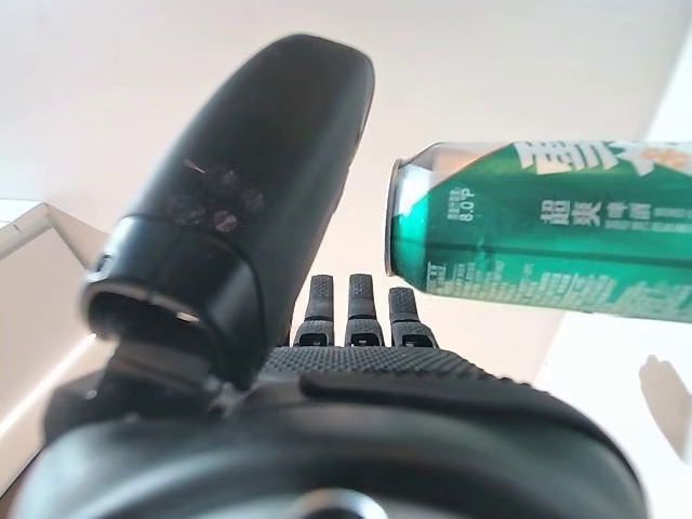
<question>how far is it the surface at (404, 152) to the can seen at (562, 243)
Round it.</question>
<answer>22 centimetres.</answer>
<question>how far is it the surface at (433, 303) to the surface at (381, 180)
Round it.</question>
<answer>17 centimetres.</answer>
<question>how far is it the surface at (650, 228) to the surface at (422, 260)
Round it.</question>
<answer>6 centimetres.</answer>
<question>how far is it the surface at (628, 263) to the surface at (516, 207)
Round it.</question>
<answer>4 centimetres.</answer>
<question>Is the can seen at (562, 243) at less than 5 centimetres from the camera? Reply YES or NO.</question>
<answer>NO.</answer>
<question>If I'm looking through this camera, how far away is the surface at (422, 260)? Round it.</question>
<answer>12 centimetres.</answer>
